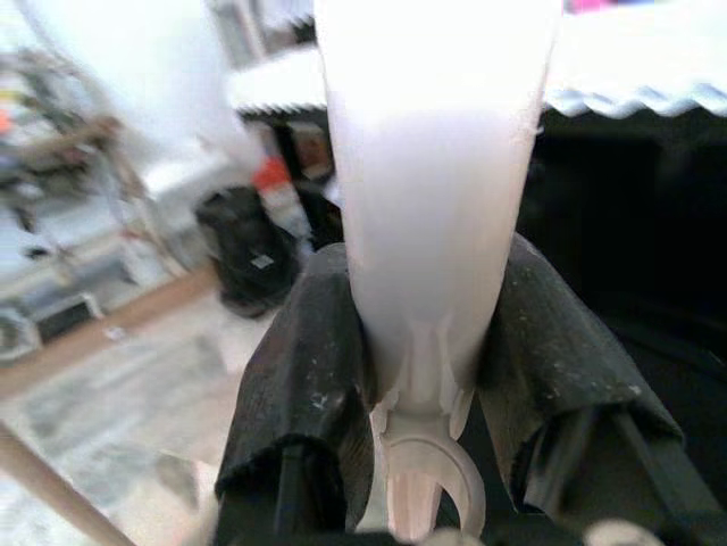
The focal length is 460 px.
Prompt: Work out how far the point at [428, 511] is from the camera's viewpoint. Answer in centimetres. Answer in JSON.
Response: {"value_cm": 8.8}

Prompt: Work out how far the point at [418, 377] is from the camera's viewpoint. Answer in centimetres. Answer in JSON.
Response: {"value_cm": 7.1}

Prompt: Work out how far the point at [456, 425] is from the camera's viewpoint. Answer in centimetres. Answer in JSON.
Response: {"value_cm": 8.2}

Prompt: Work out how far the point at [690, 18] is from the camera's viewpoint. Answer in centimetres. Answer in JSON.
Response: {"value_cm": 52.3}

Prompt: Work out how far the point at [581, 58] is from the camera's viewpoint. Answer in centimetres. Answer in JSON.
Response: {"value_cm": 62.1}

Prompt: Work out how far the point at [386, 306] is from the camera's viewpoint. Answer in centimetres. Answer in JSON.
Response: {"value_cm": 6.3}

